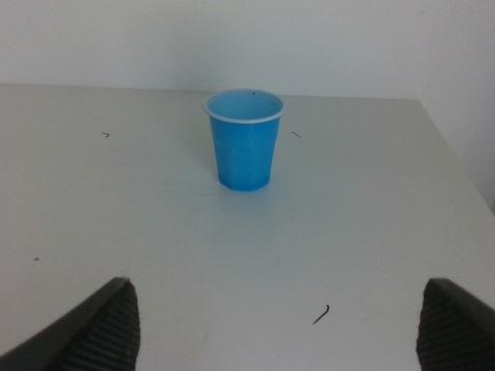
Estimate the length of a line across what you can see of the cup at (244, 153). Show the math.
Physical size ≈ 9.4 cm
Edge pixels: (244, 90), (244, 191)
Apparent size = 191 − 90 = 101 px
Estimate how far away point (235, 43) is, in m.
0.596
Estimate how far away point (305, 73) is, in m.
0.617
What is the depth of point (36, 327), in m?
0.298
